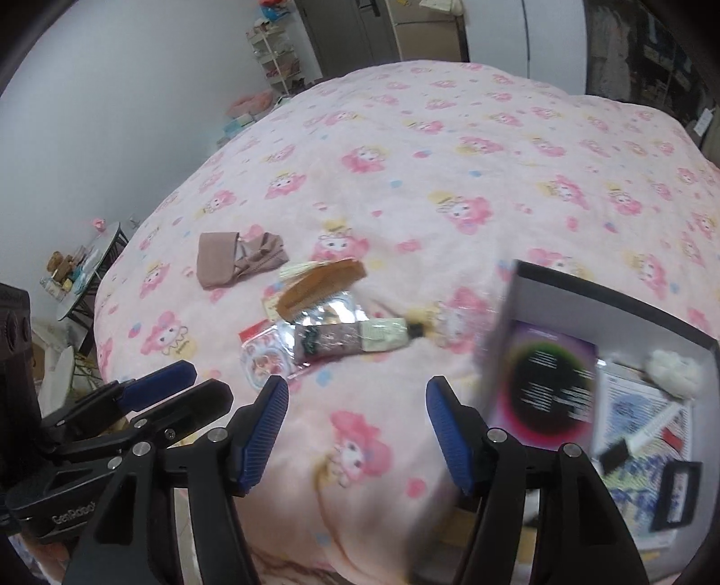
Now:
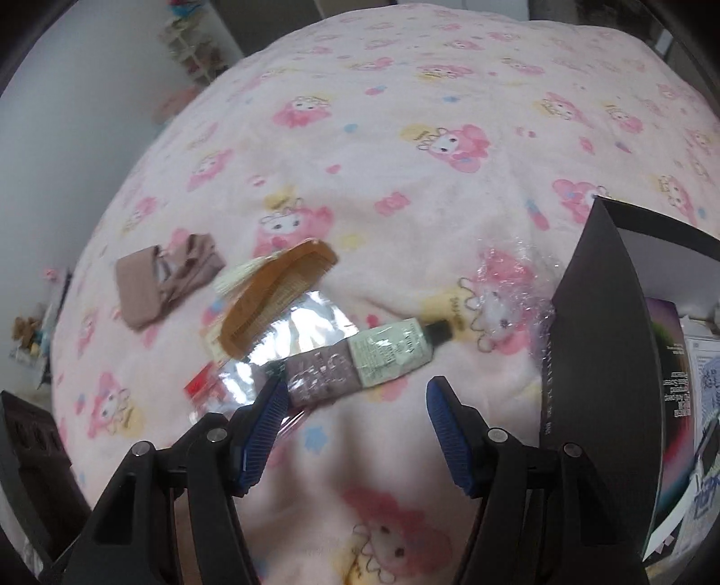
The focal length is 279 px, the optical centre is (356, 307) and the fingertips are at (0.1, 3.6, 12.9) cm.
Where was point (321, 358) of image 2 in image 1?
[341, 329]
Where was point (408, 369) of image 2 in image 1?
[392, 346]
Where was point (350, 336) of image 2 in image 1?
[362, 320]
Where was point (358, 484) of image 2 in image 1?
[342, 409]
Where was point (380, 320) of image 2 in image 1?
[383, 315]
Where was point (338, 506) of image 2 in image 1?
[324, 425]
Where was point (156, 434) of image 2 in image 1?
[204, 363]
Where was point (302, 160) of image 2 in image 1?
[356, 200]
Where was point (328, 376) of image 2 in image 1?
[343, 339]
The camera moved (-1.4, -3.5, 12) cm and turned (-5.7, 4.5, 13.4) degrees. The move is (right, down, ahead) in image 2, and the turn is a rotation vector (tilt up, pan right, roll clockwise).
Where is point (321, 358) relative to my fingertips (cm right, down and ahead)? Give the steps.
Same point in image 1: (341, 329)
Lens distortion: small
Without the rotation = (341, 329) rotated by (5.7, -4.5, -13.4) degrees = (321, 307)
Disparity in y = 307 − 358 = -51 px
Pixels from centre = 307 − 307 = 0 px
Depth = (focal length × move down − pixels from centre × move ahead) / disparity = (279 × (-3.5) − 0 × 12) / (-51) = (-976.5 − 0) / (-51) = -976.5 / (-51) = 19.1 cm
Right of the camera = (x − centre x) × depth / focal length = (321 − 356) × 19.1 / 279 = -2.4 cm
Down from the camera = (y − centre y) × depth / focal length = (358 − 307) × 19.1 / 279 = 3.5 cm
From the fingertips = (right, down, depth) − fingertips = (-2.4, 3.5, 19.1) − (0.1, 3.6, 12.9) = (-2.5, -0.1, 6.2) cm
Would closing now pinch that exact spot? no
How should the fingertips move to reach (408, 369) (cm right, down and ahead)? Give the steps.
Same point in image 1: (392, 346)
Lens distortion: small
Without the rotation = (392, 346) rotated by (5.7, -4.5, -13.4) degrees = (375, 311)
Disparity in y = 311 − 369 = -58 px
Pixels from centre = 311 − 307 = 4 px
Depth = (focal length × move down − pixels from centre × move ahead) / disparity = (279 × (-3.5) − 4 × 12) / (-58) = (-976.5 − 48) / (-58) = -1024.5 / (-58) = 17.7 cm
Right of the camera = (x − centre x) × depth / focal length = (408 − 356) × 17.7 / 279 = 3.3 cm
Down from the camera = (y − centre y) × depth / focal length = (369 − 307) × 17.7 / 279 = 3.9 cm
From the fingertips = (right, down, depth) − fingertips = (3.3, 3.9, 17.7) − (0.1, 3.6, 12.9) = (3.2, 0.3, 4.8) cm
Would closing now pinch that exact spot? no
